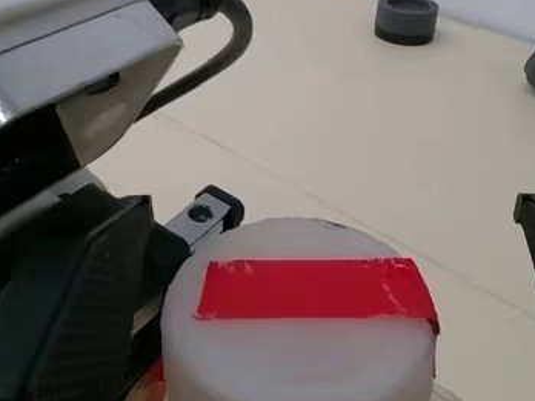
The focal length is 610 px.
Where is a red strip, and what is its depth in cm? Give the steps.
Position in the image: (362, 288)
Opposite edges: (205, 282), (431, 297)
Size in the image = sqrt((431 - 205)^2 + (297 - 282)^2) = 226 px
Actual size: about 3.7 cm
Depth = focal length * actual size / size in the image = 610 * 3.7 / 226 = 10.0 cm
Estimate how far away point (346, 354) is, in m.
0.09
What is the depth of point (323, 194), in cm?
41.4
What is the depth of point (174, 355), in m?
0.09
